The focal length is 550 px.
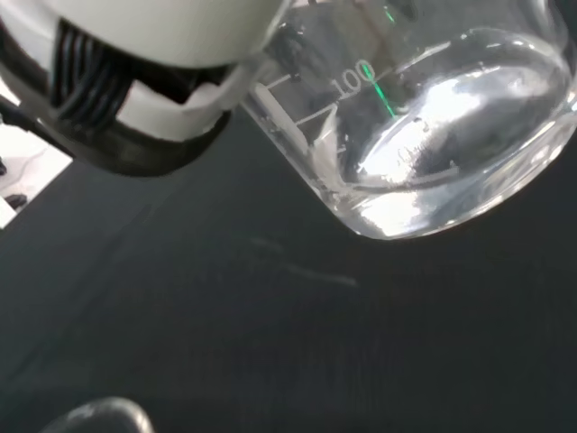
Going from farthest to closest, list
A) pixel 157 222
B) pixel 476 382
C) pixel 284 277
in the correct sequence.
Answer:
pixel 157 222
pixel 284 277
pixel 476 382

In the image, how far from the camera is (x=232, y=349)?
357 millimetres

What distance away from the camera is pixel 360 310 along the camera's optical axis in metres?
0.34

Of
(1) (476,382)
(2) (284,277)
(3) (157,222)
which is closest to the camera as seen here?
(1) (476,382)

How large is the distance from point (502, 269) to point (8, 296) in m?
0.45

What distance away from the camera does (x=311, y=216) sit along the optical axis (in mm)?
439

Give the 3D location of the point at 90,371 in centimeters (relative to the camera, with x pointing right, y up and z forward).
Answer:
(-14.3, -11.0, 39.6)

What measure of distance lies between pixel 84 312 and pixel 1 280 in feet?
0.53

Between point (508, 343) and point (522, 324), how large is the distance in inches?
0.55

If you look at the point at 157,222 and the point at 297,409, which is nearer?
the point at 297,409

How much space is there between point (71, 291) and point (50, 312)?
0.079ft

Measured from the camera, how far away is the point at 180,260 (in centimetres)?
46.4

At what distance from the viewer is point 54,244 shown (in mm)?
580

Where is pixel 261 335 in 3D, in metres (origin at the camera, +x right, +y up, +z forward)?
(-0.019, -0.076, 0.356)

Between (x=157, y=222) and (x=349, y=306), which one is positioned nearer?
(x=349, y=306)

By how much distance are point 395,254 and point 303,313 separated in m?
0.07

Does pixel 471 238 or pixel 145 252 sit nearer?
pixel 471 238

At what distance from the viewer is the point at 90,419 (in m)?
0.36

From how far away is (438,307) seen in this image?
1.044 feet

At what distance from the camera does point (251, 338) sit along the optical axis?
358mm

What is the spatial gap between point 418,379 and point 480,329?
0.04m

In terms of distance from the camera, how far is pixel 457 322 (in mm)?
305

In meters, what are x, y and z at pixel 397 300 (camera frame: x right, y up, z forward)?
(0.064, -0.051, 0.334)
